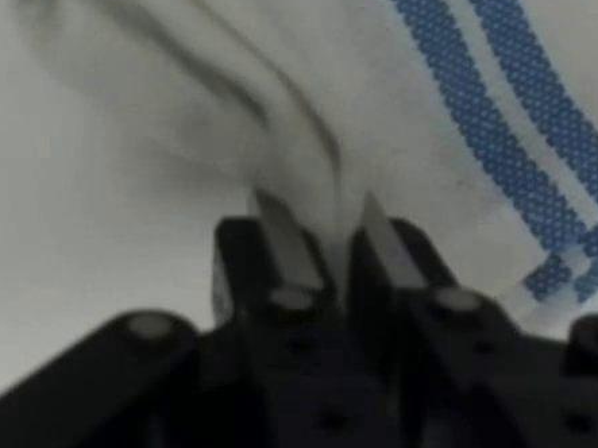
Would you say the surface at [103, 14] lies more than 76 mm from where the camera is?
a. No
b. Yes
b
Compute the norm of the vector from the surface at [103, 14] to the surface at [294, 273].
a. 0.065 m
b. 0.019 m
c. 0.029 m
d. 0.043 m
a
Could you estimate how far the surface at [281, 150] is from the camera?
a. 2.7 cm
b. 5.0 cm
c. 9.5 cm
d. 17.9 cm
d
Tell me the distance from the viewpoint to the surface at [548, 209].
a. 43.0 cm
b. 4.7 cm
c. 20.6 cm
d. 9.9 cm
c
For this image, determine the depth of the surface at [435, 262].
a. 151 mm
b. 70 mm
a
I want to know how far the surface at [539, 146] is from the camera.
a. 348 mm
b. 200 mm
b
